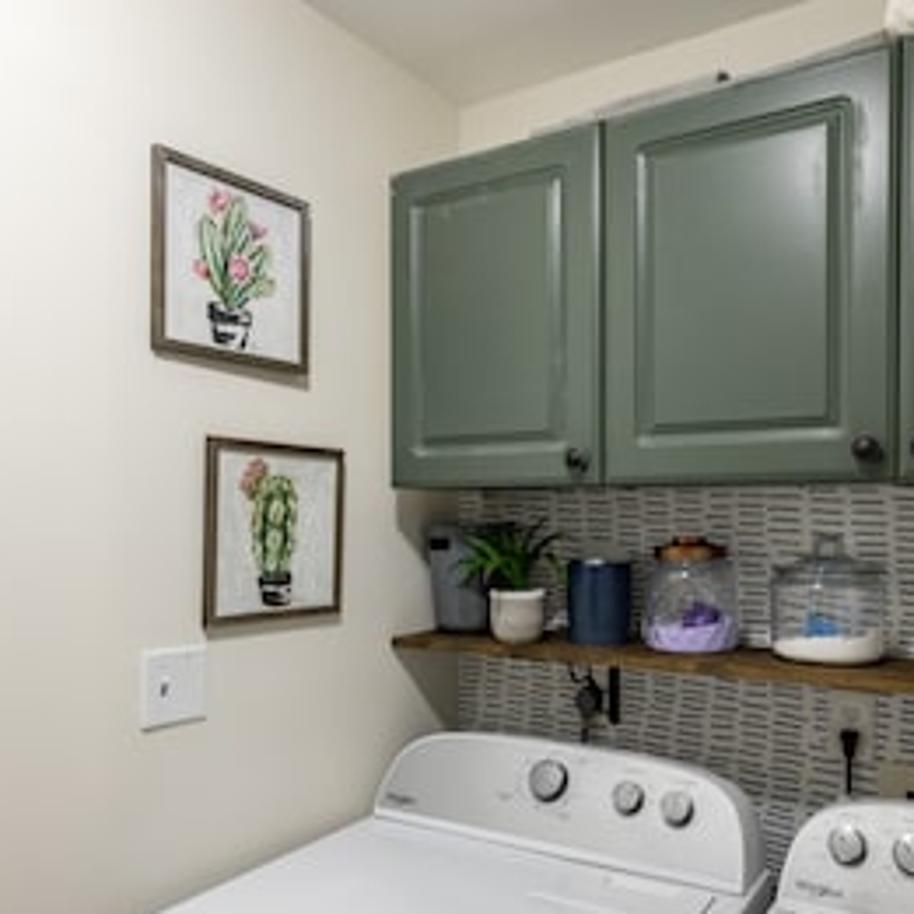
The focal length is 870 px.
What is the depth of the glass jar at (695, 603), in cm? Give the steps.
Endpoints: (691, 536), (691, 655)
Real size ≈ 22.2 cm
Size in the image = 655 − 536 = 119 px
Distance = focal length × real size / size in the image = 870 × 22.2 / 119 = 162.3 cm
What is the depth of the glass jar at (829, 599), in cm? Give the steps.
Endpoints: (829, 534), (829, 666)
Real size ≈ 23.2 cm
Size in the image = 666 − 534 = 132 px
Distance = focal length × real size / size in the image = 870 × 23.2 / 132 = 152.9 cm
